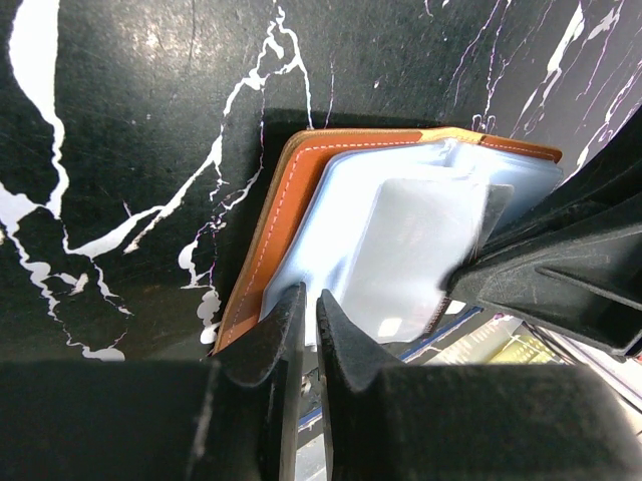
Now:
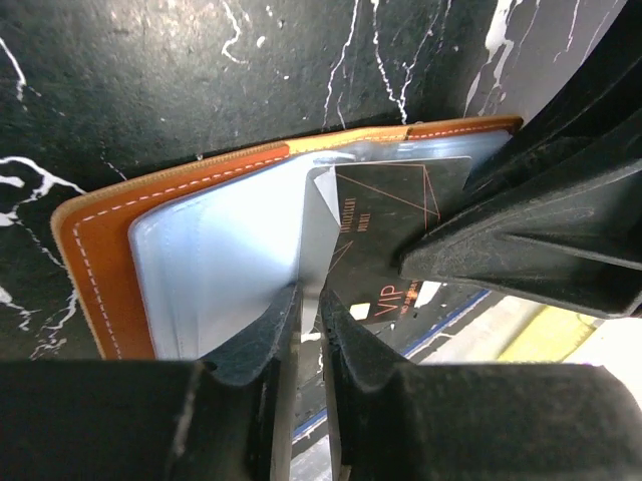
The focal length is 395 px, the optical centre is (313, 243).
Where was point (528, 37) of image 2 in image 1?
[570, 71]
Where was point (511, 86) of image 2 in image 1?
[548, 109]
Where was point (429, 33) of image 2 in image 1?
[524, 41]
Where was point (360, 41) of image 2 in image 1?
[490, 29]
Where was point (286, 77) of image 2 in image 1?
[445, 39]
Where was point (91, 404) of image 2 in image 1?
on the gripper
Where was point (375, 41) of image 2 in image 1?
[497, 33]
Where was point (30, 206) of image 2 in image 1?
[275, 78]
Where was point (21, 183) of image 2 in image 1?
[281, 55]
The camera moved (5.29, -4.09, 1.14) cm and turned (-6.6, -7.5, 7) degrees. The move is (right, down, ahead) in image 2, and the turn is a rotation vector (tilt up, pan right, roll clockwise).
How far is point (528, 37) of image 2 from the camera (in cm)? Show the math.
Match in image 1: (570, 71)
Lens distortion: small
Without the rotation = (570, 71) rotated by (6.6, 7.5, -7) degrees = (642, -48)
Disparity in x = 642 - 528 = 114 px
Pixels from centre = 642 - 313 = 329 px
Depth = (focal length · move right - pixels from centre · move ahead) / disparity = (395 · 5.29 - 329 · 1.14) / 114 = (2089.55 - 375.06) / 114 = 1714.49 / 114 = 15.0 cm
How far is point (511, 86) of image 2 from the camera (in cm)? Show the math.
Match in image 1: (548, 109)
Lens distortion: small
Without the rotation = (548, 109) rotated by (6.6, 7.5, -7) degrees = (616, 4)
Disparity in x = 616 - 511 = 105 px
Pixels from centre = 616 - 313 = 303 px
Depth = (focal length · move right - pixels from centre · move ahead) / disparity = (395 · 5.29 - 303 · 1.14) / 105 = (2089.55 - 345.42) / 105 = 1744.13 / 105 = 16.6 cm
